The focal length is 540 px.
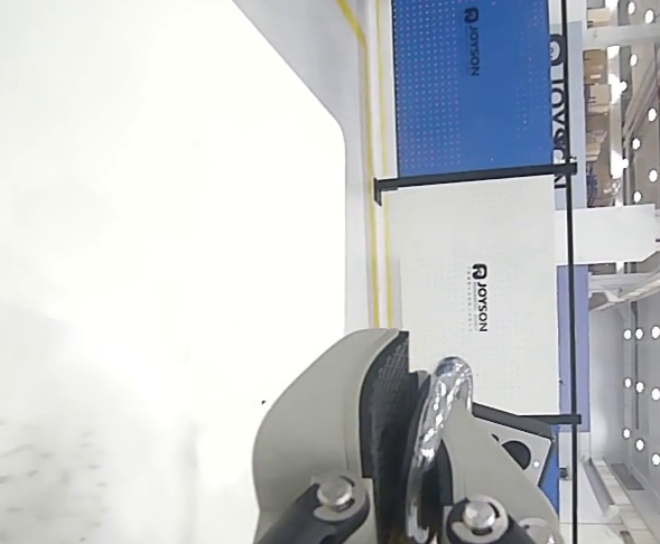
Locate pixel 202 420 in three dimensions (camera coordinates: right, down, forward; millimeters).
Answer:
(-90, 104, 384)

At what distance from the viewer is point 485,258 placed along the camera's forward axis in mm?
2971

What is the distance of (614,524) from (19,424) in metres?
7.063

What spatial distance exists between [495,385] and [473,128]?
1.434 metres

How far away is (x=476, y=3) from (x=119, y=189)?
3.270 meters

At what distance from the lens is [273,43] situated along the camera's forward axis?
2139 mm

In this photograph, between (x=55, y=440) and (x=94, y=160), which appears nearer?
(x=55, y=440)

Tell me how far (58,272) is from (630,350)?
7043 mm

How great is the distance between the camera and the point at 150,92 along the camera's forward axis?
1.198ft

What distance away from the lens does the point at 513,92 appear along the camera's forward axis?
302.1cm

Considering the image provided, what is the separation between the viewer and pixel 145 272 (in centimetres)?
34.4

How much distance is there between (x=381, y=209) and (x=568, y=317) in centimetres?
126.0

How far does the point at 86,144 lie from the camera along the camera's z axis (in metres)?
0.312

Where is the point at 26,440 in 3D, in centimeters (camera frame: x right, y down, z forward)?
(-13.8, 7.6, 25.3)

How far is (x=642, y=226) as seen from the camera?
469.4 centimetres

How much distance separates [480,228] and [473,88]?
2.511 ft

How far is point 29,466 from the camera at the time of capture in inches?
9.93

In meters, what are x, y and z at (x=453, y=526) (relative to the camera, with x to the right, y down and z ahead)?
(0.020, 0.041, 0.080)

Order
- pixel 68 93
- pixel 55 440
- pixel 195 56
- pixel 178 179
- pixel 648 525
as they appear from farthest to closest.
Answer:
1. pixel 648 525
2. pixel 195 56
3. pixel 178 179
4. pixel 68 93
5. pixel 55 440

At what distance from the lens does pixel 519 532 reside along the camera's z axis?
0.077 m

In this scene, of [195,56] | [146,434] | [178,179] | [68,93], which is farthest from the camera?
[195,56]

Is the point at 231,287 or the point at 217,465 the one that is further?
the point at 231,287

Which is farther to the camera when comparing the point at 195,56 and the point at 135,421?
the point at 195,56
